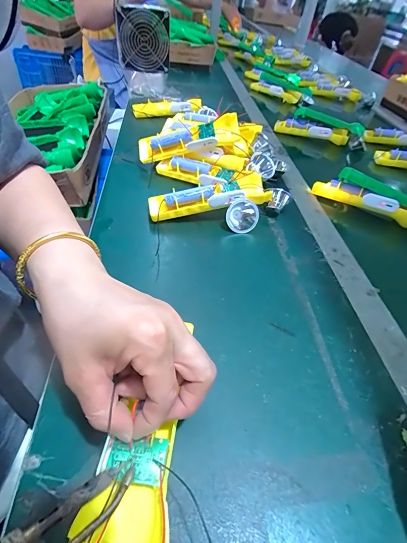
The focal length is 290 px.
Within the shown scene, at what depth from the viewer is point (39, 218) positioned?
0.237 m

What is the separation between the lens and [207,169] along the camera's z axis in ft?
1.469

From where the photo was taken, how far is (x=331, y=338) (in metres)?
0.295

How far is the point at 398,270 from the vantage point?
1.679ft

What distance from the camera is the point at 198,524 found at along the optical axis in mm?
187

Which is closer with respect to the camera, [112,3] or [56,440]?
[56,440]

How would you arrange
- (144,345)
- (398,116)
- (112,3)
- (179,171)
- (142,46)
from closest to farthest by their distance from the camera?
(144,345) < (179,171) < (142,46) < (398,116) < (112,3)

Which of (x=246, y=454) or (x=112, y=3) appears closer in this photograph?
(x=246, y=454)

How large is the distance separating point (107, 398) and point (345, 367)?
21.5cm

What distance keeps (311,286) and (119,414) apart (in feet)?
0.828

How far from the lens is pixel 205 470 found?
206 millimetres

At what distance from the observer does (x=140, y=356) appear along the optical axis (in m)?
0.164

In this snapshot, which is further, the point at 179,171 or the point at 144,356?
the point at 179,171

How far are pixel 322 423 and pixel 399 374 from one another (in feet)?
0.324

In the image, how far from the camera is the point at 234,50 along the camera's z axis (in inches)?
50.39

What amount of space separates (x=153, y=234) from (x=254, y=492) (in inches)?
11.33

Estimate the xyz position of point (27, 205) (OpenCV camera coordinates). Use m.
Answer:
(-0.152, -0.057, 0.252)

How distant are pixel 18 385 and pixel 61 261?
16.9cm

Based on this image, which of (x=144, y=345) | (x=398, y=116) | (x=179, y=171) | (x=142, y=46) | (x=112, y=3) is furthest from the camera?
(x=112, y=3)

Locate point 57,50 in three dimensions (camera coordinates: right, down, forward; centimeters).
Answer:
(-78.8, -118.8, 157.7)

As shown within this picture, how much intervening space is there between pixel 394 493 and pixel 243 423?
0.114 m

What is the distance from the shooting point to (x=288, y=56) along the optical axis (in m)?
1.193

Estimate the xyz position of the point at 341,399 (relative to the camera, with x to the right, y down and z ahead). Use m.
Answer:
(0.119, 0.110, 0.252)
